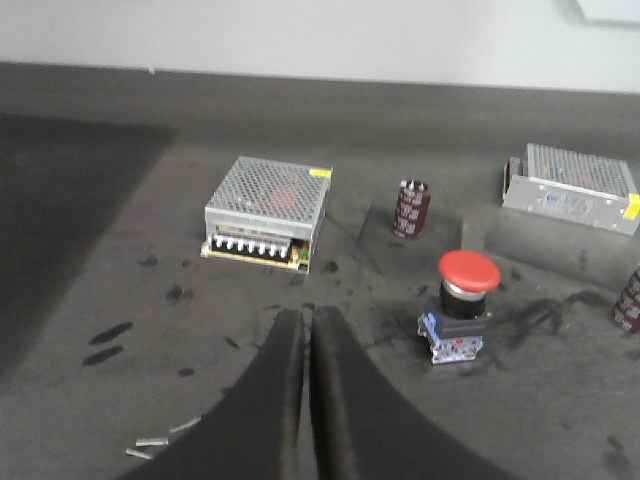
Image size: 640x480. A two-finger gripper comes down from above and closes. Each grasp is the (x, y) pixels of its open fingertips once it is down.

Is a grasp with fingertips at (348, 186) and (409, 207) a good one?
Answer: No

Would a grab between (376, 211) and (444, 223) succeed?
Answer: Yes

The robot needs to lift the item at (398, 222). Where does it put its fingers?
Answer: [[376, 203], [445, 223]]

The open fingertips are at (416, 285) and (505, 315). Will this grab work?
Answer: Yes

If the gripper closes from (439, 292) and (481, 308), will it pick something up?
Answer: No

